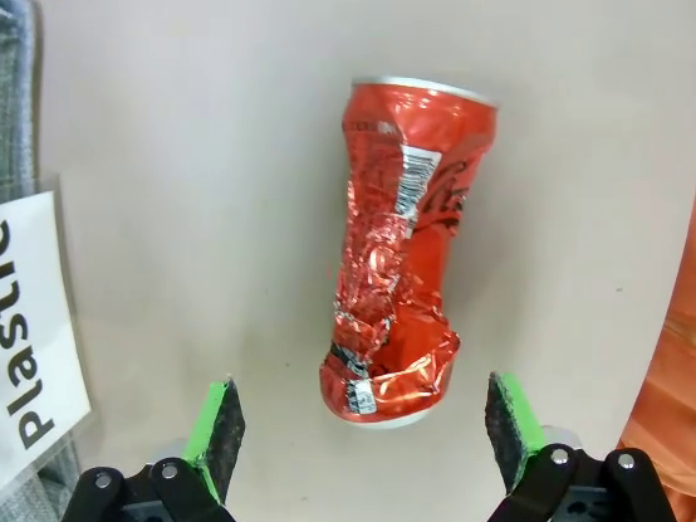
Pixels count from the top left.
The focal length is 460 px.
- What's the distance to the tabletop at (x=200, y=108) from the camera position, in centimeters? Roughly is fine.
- Maybe 17 cm.
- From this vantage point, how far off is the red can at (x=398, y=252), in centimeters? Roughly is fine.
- 14 cm.
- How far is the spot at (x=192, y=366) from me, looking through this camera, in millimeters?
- The camera is 197 mm from the spot at (x=192, y=366).
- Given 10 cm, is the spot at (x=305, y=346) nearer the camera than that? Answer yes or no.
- No
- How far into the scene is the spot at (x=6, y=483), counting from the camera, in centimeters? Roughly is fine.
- Estimated at 13 cm.
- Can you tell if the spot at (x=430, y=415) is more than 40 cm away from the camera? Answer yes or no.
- No
